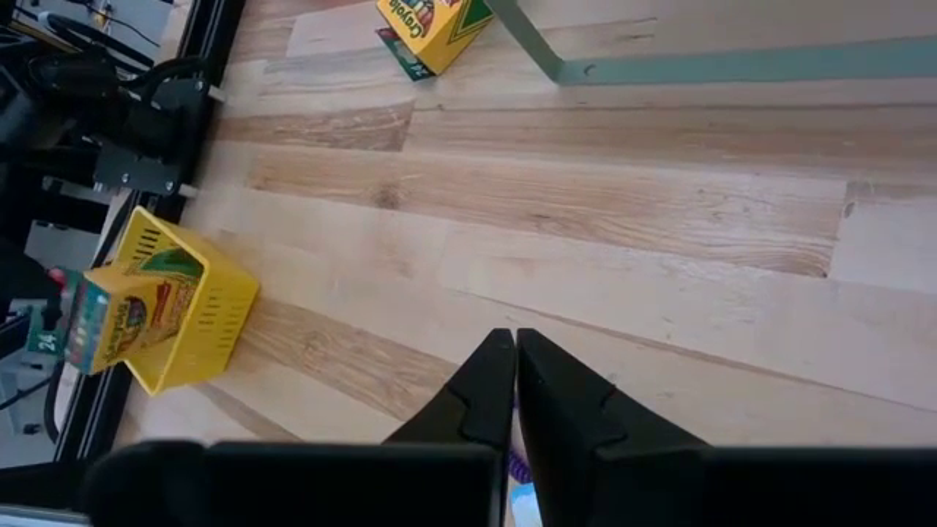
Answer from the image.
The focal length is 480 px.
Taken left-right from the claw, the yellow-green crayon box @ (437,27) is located 3.3 cm left.
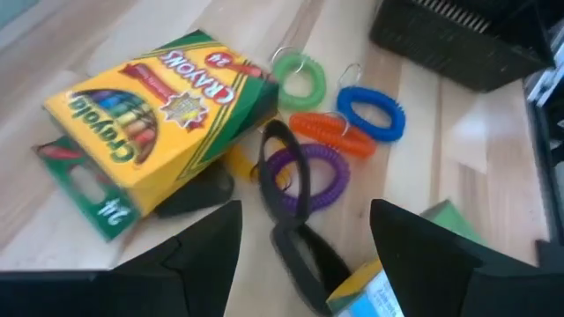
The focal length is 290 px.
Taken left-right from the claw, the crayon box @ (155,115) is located 7.2 cm left.
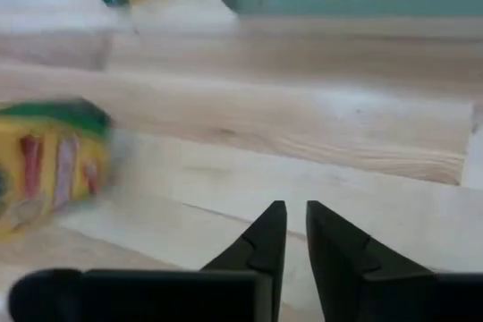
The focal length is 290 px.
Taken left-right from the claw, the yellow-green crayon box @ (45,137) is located 14.3 cm left.
